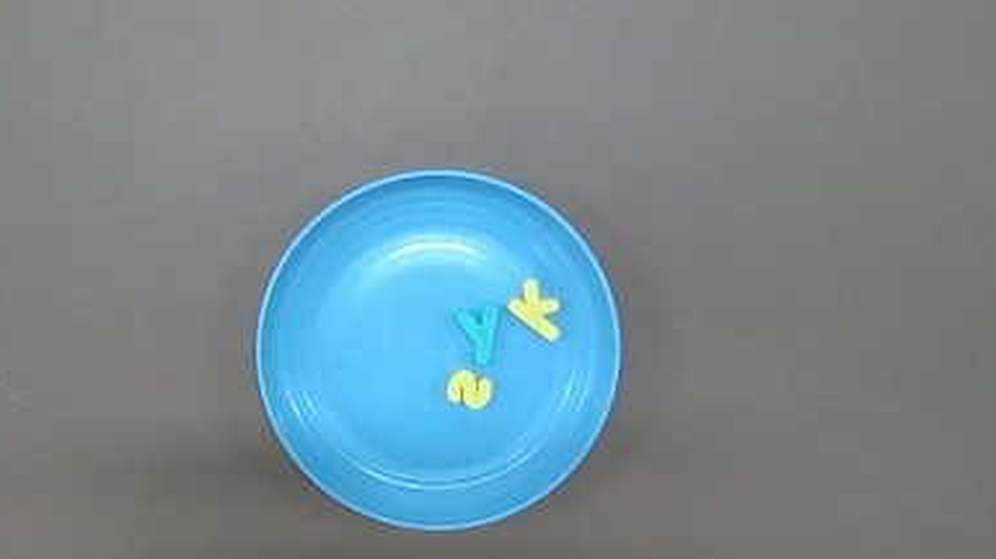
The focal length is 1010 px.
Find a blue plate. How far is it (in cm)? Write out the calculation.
Position in the image: (435, 394)
Endpoints: (311, 477), (566, 223)
Apparent size = sqrt((566 - 311)**2 + (477 - 223)**2) = 360 px
Physical size ~ 19.7 cm
Distance = focal length * physical size / apparent size = 1010 * 19.7 / 360 = 55.3 cm
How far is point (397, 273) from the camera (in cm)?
55.7
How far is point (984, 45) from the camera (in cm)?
53.7
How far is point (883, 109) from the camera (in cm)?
54.4
